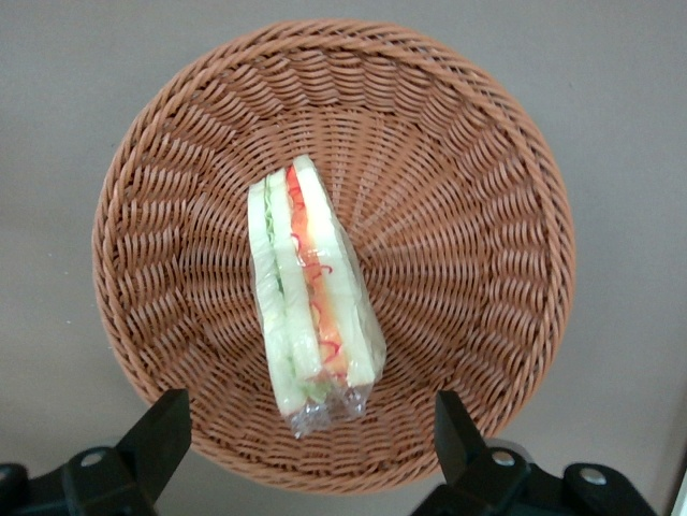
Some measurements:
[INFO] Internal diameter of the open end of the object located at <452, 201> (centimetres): 27 cm
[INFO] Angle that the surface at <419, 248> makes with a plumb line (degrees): 86 degrees
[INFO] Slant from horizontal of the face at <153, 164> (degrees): 61 degrees
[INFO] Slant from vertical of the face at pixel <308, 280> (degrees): 45 degrees
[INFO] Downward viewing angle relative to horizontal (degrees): 81 degrees
